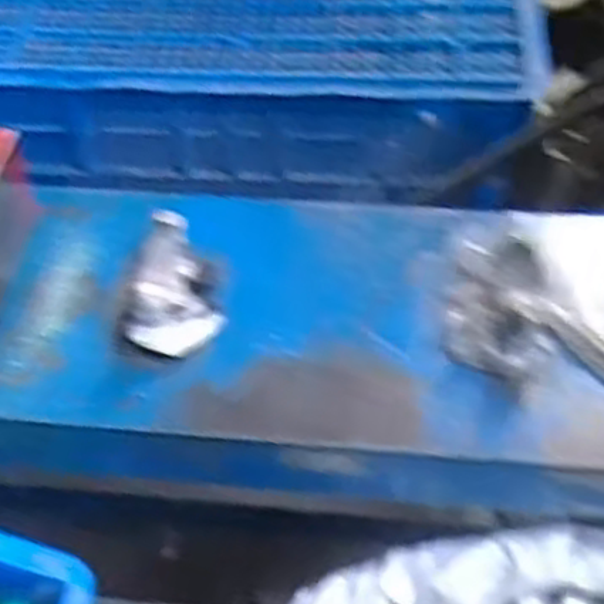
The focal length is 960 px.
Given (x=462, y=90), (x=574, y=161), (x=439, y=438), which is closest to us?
(x=439, y=438)

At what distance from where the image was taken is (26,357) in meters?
0.592

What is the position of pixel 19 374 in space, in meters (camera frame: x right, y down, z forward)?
(-0.170, 0.044, 0.582)

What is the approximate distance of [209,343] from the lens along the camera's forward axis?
59.8 cm

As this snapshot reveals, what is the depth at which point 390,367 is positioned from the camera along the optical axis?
58.5 centimetres

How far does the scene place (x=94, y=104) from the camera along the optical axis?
1008mm

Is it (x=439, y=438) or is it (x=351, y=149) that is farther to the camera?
(x=351, y=149)

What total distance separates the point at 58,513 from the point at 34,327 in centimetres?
48.6

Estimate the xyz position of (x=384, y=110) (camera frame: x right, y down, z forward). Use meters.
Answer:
(0.088, -0.204, 1.019)

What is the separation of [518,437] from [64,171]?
656mm

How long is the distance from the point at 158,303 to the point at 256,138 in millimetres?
484

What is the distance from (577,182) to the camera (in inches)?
32.55

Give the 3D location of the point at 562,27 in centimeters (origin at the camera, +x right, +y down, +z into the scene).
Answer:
(35.9, -37.8, 131.9)

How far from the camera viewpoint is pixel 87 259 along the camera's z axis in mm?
643

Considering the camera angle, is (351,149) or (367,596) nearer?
(367,596)

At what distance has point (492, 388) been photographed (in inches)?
22.36

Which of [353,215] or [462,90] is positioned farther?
[462,90]

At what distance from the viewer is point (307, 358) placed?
0.593 m

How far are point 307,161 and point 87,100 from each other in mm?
243

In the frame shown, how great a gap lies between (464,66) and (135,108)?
0.341m

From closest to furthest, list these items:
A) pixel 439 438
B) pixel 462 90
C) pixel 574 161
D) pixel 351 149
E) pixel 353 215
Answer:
1. pixel 439 438
2. pixel 353 215
3. pixel 574 161
4. pixel 462 90
5. pixel 351 149

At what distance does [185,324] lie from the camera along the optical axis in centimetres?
59.9

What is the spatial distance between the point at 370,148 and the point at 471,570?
557mm
